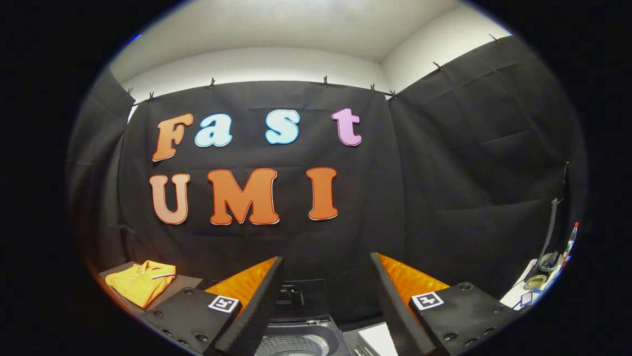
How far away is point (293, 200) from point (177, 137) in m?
0.875

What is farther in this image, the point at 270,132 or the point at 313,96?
the point at 313,96

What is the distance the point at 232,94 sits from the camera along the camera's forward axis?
100.6 centimetres

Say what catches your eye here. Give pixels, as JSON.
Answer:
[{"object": "washing machine", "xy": [300, 344]}, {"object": "shirt", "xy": [141, 282]}]

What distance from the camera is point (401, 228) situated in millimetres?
1021

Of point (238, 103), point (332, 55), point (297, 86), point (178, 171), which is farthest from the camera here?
point (332, 55)

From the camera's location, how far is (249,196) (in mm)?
867

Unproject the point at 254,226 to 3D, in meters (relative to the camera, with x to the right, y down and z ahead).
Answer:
(-0.312, 0.270, 0.838)

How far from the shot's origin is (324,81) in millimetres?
1190

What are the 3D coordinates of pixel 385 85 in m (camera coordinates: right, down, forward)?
(0.773, -1.239, 1.714)

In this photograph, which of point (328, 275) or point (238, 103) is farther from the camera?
point (238, 103)

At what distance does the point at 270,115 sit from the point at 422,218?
115.8 centimetres

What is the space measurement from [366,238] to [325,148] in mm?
648

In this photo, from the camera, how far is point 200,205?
2.622 ft

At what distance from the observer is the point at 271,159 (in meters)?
0.947

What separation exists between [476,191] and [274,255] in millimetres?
1095

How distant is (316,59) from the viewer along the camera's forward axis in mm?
1562

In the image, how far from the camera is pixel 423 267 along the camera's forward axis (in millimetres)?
809
